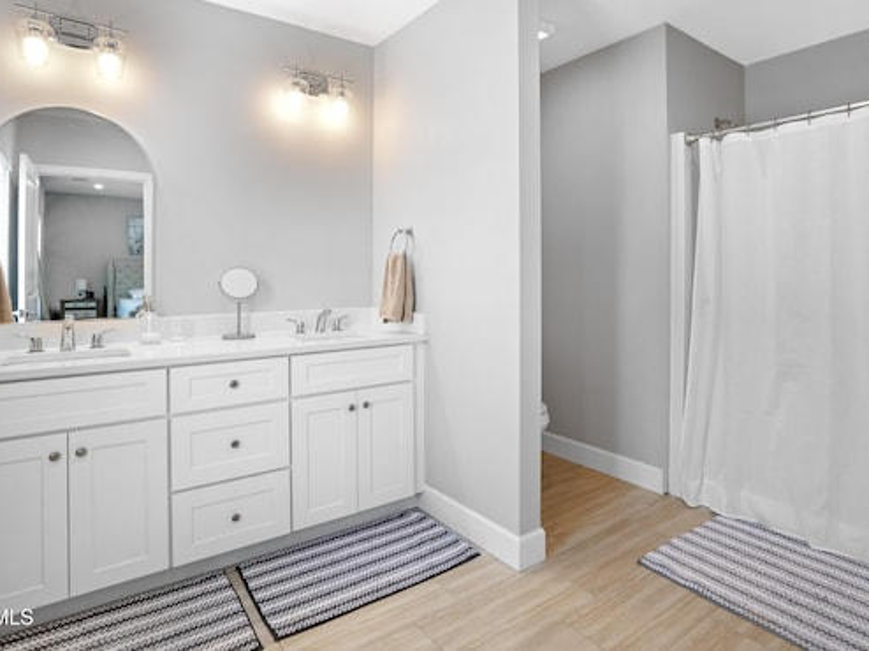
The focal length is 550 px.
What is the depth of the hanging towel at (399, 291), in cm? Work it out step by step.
Opposite edges: (399, 251), (396, 322)
True span ~ 36.5 cm
Apparent span = sqrt((399 - 396)**2 + (322 - 251)**2) = 71 px
Distance = focal length * true span / apparent span = 550 * 36.5 / 71 = 282.7 cm
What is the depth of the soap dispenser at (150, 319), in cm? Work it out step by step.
Opposite edges: (144, 295), (153, 343)
True span ~ 22.1 cm
Apparent span = sqrt((153 - 144)**2 + (343 - 295)**2) = 49 px
Distance = focal length * true span / apparent span = 550 * 22.1 / 49 = 248.1 cm
